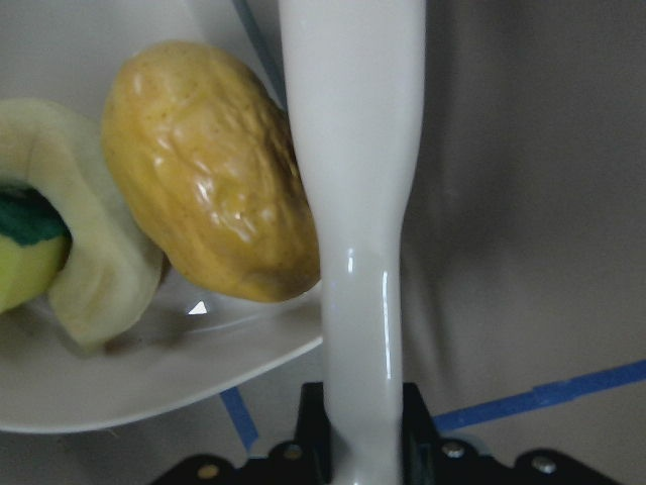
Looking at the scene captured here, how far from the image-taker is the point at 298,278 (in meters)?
0.154

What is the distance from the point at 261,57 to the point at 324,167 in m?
0.086

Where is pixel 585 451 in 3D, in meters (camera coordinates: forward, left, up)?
(0.217, -0.120, -0.099)

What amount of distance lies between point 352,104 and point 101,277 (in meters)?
0.124

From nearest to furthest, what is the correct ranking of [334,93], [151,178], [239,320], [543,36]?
[334,93] → [151,178] → [543,36] → [239,320]

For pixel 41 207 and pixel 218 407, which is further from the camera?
pixel 218 407

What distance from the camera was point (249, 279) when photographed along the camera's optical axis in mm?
150

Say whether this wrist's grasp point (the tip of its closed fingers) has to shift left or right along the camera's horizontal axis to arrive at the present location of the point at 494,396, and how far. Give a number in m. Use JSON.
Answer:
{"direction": "right", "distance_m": 0.065}

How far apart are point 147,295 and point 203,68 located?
95mm

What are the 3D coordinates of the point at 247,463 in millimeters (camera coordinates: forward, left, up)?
(113, 20, -54)

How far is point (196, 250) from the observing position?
14.8 centimetres

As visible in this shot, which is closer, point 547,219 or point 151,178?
point 151,178

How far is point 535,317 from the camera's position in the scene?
0.666 ft

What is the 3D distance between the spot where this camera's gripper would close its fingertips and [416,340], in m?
0.060

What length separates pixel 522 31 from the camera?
0.176m

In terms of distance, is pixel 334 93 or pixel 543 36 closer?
pixel 334 93

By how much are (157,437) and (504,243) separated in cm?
19.3

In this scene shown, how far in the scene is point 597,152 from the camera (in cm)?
18.4

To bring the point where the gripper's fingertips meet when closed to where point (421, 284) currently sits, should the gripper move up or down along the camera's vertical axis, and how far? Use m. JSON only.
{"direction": "up", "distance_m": 0.040}

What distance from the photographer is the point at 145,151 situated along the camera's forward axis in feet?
0.464

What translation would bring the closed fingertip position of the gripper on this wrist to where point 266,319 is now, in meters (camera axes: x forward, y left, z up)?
(0.046, 0.038, 0.025)

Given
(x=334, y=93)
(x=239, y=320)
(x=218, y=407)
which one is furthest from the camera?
(x=218, y=407)

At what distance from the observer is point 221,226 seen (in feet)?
0.464

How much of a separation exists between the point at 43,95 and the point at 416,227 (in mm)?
167

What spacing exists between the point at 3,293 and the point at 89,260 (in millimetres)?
30

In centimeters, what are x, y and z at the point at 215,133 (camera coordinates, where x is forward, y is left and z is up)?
(13.9, 3.4, 3.1)

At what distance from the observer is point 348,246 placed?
125mm
